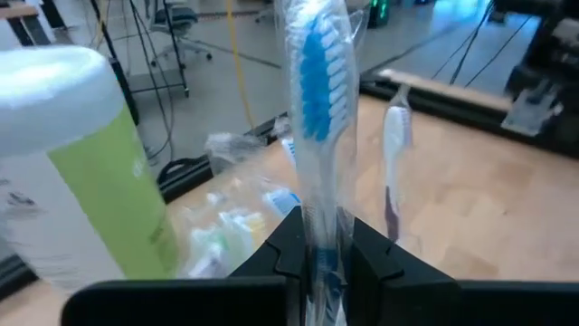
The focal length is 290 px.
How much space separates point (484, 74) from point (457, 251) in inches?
130.45

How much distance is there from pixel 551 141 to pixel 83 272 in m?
0.617

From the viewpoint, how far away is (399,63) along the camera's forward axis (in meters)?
3.330

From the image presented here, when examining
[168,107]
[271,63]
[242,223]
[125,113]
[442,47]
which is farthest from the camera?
[442,47]

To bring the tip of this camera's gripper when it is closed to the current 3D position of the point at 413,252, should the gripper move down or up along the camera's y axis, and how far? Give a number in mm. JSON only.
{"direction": "down", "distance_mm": 75}

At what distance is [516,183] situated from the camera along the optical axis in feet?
1.316

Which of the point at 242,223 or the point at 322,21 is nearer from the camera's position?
the point at 322,21

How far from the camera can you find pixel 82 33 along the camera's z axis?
390.1 cm

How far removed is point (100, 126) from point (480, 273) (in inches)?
14.01

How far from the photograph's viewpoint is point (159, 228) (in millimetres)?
254

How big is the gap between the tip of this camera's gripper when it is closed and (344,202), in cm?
3.4

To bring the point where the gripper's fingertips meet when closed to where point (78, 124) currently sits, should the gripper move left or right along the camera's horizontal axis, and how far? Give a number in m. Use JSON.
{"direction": "left", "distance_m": 0.133}

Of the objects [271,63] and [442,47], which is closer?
[271,63]

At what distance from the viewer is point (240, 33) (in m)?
4.518

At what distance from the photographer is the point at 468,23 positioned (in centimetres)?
467.2

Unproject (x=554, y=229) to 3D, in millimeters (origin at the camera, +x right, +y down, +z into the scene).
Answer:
(304, 74, 335)

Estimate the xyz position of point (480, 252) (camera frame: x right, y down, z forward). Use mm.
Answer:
(205, 93, 314)

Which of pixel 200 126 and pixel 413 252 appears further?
pixel 200 126

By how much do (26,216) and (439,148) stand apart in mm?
500

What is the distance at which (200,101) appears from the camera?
8.752ft

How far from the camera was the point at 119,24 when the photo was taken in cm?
352.6

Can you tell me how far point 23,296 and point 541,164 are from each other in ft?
2.185

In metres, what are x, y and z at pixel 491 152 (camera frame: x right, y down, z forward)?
(0.316, -0.021, 0.459)

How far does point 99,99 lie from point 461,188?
417mm

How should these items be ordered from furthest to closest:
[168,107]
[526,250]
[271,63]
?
[271,63], [168,107], [526,250]

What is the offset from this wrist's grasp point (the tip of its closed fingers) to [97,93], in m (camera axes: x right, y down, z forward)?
(-0.128, -0.063, 0.067)

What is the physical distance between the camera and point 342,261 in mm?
83
